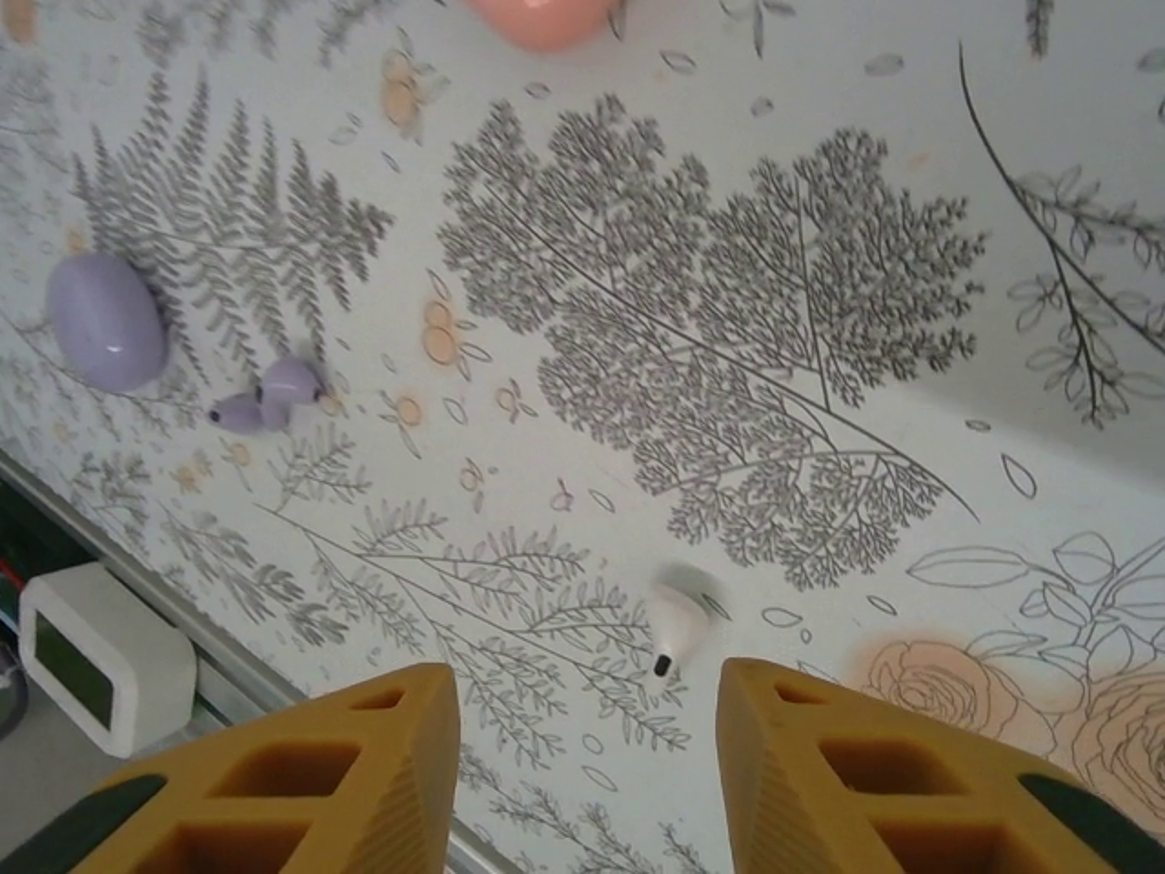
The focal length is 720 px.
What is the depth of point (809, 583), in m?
0.154
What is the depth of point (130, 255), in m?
0.255
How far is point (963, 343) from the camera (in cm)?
12.6
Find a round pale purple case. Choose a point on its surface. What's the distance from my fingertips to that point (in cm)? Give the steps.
Where the fingertips would meet: at (588, 697), depth ≈ 9.4 cm
Round pale purple case: at (102, 310), depth ≈ 24.1 cm
Forward = object depth − fingertip depth = 24.1 − 9.4 = 14.7 cm
Right of the fingertips ≈ -16.4 cm
Down from the fingertips ≈ -7.7 cm
Distance = √(forward² + right² + down²) = √(14.7² + (-16.4)² + (-7.7)²) = 23.3 cm
